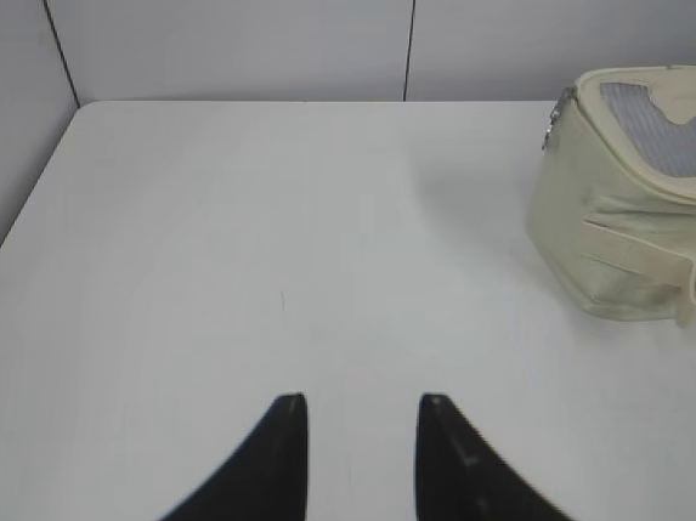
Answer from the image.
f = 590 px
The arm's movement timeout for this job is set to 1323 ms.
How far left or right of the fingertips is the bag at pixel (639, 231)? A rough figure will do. 16 centimetres to the right
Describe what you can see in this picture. Two dark gripper fingers reach over a mostly empty white surface with grey panels behind it and a beige fabric bag with a mesh panel at the right edge.
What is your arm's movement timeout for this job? The arm's movement timeout is 1323 ms.
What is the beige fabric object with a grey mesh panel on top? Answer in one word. Bag
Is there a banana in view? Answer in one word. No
